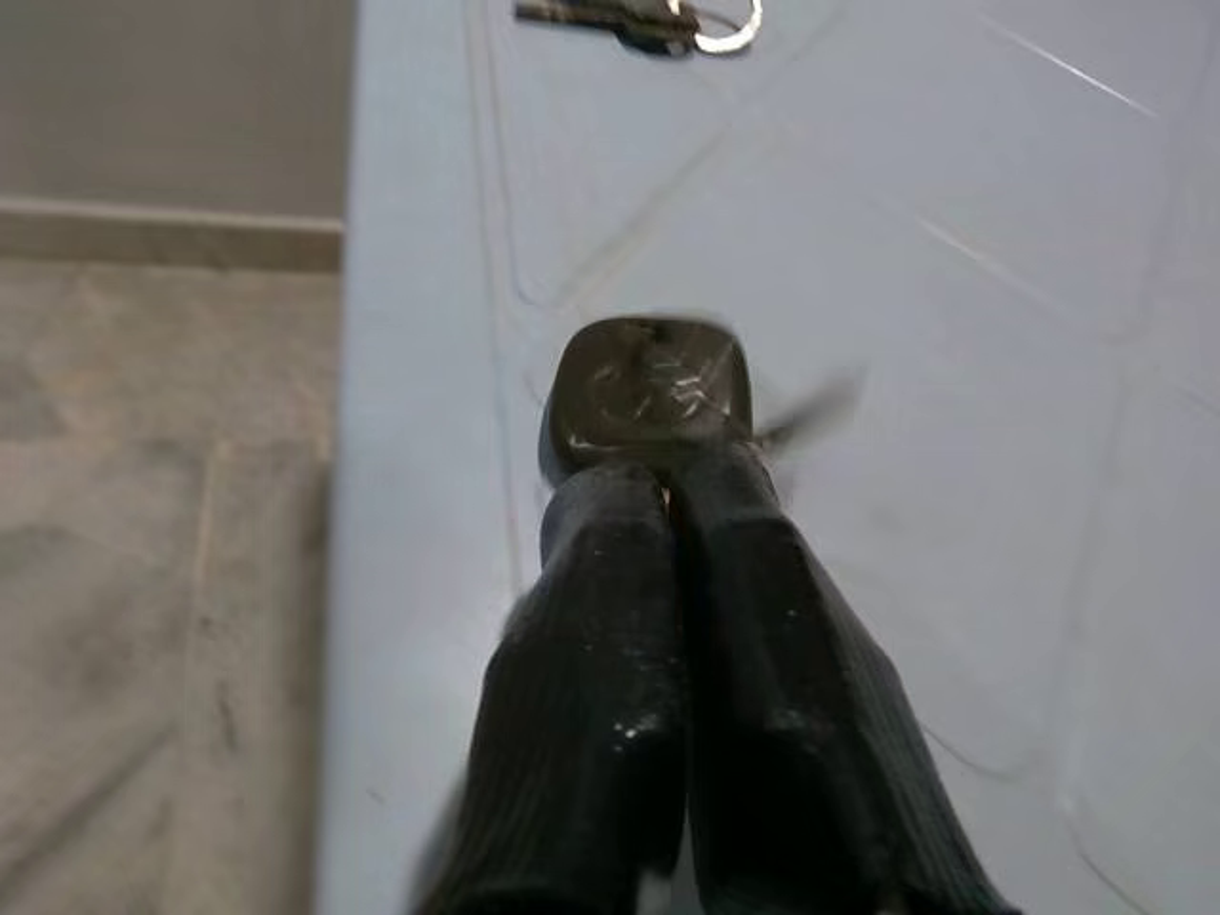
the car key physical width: 3 cm
